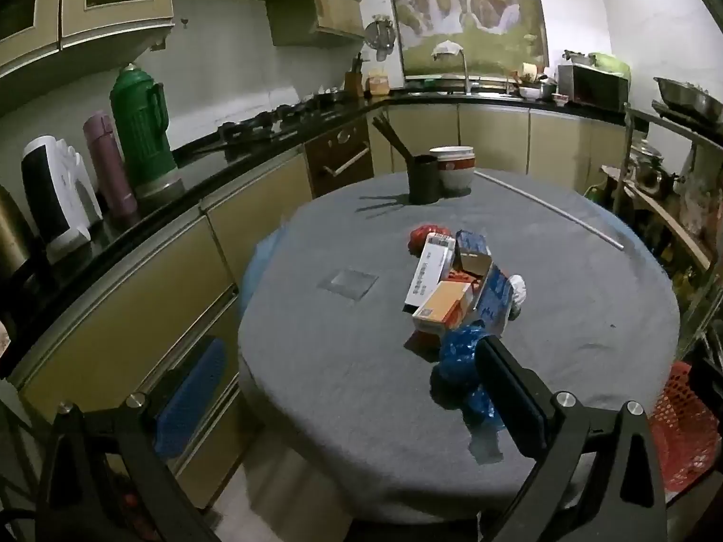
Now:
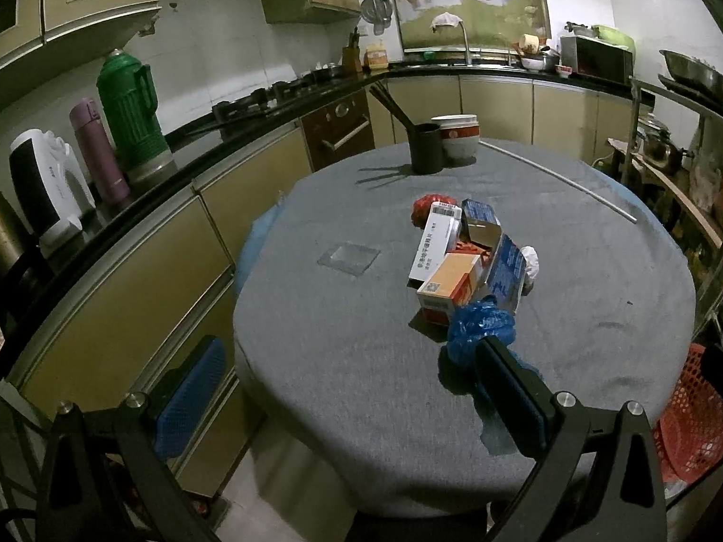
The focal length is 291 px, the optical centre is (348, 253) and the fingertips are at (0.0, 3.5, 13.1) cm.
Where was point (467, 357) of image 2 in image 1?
[457, 375]
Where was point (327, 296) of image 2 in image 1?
[327, 318]
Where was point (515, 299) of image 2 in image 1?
[502, 324]
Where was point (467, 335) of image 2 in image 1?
[457, 355]
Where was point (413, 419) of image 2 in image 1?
[405, 431]
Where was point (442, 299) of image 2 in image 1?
[435, 323]
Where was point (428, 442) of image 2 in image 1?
[420, 451]
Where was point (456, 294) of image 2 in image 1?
[448, 318]
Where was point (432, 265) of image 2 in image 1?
[427, 291]
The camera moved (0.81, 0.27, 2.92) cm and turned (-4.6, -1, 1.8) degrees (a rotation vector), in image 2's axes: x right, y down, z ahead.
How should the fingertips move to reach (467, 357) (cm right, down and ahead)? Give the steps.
Same point in image 1: (457, 375)
Lens distortion: too large to triangulate
Estimated depth: about 23.7 cm
Right of the camera: about 10.8 cm
Down from the camera: about 9.5 cm
Offset = (right, down, depth) - fingertips = (10.8, 9.5, 23.7) - (0.0, 3.5, 13.1) = (10.8, 6.0, 10.6) cm
If I closed now, would that point be between the fingertips? no
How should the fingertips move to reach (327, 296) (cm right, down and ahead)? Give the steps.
Same point in image 1: (327, 318)
Lens distortion: small
Corrected for the turn = (327, 318) rotated by (4.6, 1, -1.8) degrees = (334, 294)
Shift in x = 334 - 327 = 7 px, too small to triangulate
Estimated depth: about 38.6 cm
Right of the camera = (x - centre x) * depth / focal length = (327 - 348) * 38.6 / 291 = -2.8 cm
Down from the camera = (y - centre y) * depth / focal length = (296 - 253) * 38.6 / 291 = 5.7 cm
Offset = (right, down, depth) - fingertips = (-2.8, 5.7, 38.6) - (0.0, 3.5, 13.1) = (-2.8, 2.2, 25.5) cm
If I closed now, would that point be between the fingertips? no
